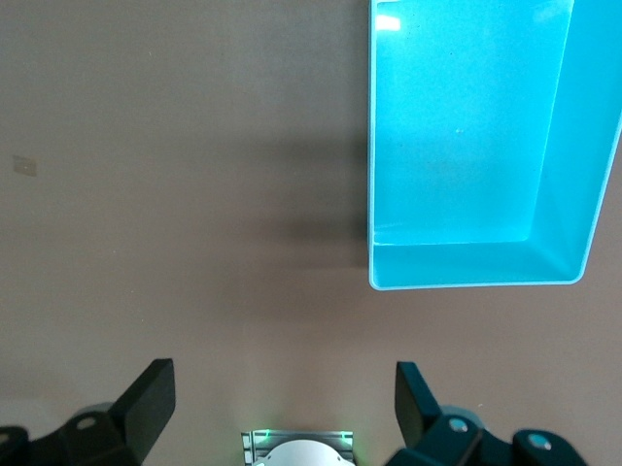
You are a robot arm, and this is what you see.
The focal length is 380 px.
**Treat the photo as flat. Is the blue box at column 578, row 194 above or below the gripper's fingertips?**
above

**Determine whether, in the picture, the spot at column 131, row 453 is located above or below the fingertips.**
below

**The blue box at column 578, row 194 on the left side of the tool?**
no

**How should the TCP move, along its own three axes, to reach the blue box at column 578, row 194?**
right by 30.6 cm, up by 7.5 cm, forward by 25.5 cm

